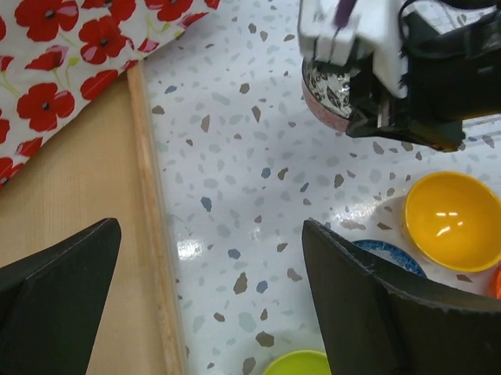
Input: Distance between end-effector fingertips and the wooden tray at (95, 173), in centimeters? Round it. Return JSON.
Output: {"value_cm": 36}
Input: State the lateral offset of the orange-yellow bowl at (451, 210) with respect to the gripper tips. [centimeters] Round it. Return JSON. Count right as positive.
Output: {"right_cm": 28}
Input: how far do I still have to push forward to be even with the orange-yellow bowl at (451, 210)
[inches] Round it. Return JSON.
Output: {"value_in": 6}
